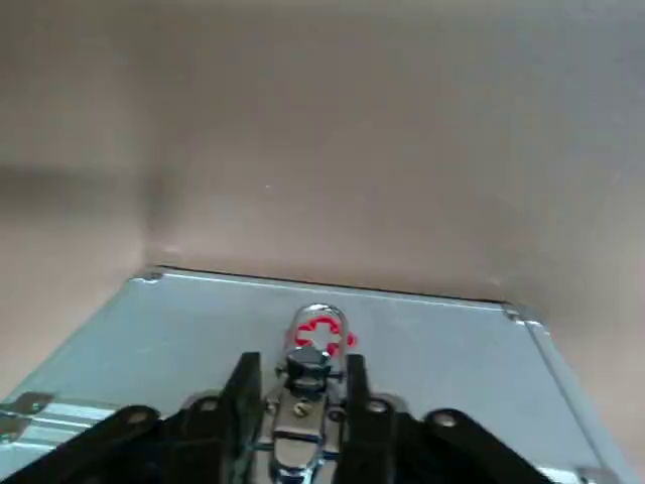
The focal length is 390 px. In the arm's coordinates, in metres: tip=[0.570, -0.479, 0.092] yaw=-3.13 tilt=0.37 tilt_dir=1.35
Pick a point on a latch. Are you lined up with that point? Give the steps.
Latch: pixel (302, 388)
Going straight down, the gripper lands at: (303, 374)
Error right in the picture ~ 0.002 m
Error up in the picture ~ 0.002 m
Picture right, in the arm's axes = (cos(yaw), sin(yaw)) = (cos(-3.13), sin(-3.13)) = (-1.000, -0.012)
Picture up, in the arm's axes = (-sin(yaw), cos(yaw)) = (0.012, -1.000)
Move = error right * picture right + error up * picture up = 0.002 * (-1.000, -0.012) + 0.002 * (0.012, -1.000) = (-0.002, -0.002) m
New position = tip + move = (0.570, -0.479) + (-0.002, -0.002) = (0.568, -0.481) m
Distance to move = sqrt((-0.002)**2 + (-0.002)**2) = 0.003 m
Lined up (within 0.02 m)? 0.003 < 0.02, so yes
